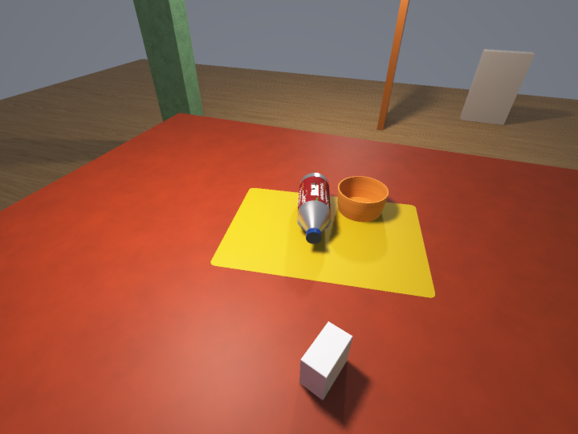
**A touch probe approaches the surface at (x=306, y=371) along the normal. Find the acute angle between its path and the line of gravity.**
90°

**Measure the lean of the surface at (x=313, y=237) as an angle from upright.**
0°

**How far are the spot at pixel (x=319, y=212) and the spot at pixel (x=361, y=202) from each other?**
103 mm

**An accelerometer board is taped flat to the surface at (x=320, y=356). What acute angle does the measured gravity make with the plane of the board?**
90°

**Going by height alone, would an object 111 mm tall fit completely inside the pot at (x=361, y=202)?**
No

